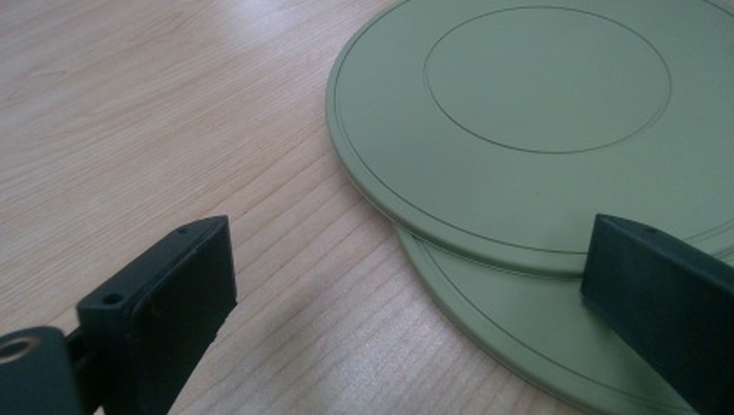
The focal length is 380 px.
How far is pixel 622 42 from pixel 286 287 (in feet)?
0.487

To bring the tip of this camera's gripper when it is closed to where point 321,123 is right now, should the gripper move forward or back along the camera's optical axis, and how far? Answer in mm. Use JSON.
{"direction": "forward", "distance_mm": 45}

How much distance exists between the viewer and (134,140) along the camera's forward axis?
0.555 feet

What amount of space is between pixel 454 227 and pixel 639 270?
0.140 ft

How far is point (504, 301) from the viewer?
0.326ft

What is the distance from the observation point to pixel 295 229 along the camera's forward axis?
0.432 ft

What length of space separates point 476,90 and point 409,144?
0.034 m

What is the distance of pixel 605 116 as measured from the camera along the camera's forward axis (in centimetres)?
11.4

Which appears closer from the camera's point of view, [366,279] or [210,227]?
[210,227]

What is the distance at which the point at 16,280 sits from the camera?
0.442 feet

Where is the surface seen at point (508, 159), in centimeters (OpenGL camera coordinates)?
(4.0, 1.4, -10.6)

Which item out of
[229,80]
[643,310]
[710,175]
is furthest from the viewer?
[229,80]

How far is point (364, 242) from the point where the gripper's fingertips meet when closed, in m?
0.016

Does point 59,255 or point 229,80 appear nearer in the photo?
point 59,255

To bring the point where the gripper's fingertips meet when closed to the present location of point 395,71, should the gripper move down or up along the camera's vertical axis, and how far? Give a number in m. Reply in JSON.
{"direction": "up", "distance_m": 0.058}

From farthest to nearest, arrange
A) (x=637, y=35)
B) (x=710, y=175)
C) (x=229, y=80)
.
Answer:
(x=229, y=80) → (x=637, y=35) → (x=710, y=175)

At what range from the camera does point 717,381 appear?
0.201ft

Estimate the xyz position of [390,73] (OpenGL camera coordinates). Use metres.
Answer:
(0.009, 0.050, -0.140)

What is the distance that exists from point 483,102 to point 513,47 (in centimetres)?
3.7

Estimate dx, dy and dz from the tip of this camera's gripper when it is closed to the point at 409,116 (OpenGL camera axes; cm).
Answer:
(0.4, 3.7, -1.0)

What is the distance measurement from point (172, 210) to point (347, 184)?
6.8 cm

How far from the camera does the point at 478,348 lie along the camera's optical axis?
10.3 cm

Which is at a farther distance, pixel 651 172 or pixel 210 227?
pixel 651 172

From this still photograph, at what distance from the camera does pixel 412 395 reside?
9.9 centimetres

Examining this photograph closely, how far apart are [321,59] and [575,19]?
112 mm

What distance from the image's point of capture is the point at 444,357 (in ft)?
0.338

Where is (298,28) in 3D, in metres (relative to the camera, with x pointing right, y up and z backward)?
(-0.037, 0.097, -0.202)
